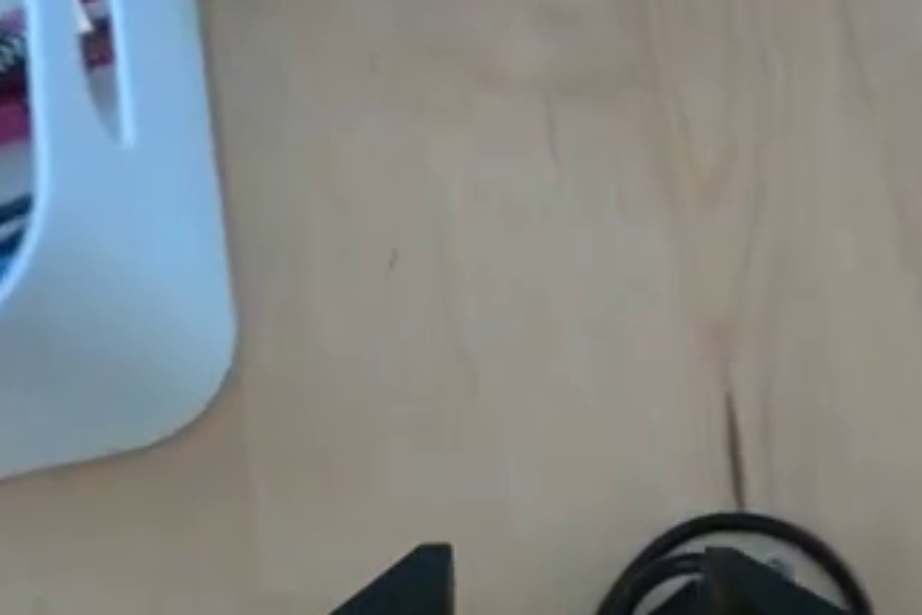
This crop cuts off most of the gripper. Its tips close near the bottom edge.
**Question:** Please state the horizontal and vertical adjustment that aligns the gripper's axis with the white bin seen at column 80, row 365. (in millimeters)
**Answer:** Move 73 millimeters to the left and 16 millimeters up.

**Question:** Robot self-check: advance 20 millimeters in gripper direction; still short of the white bin? True or false?
**Answer:** True

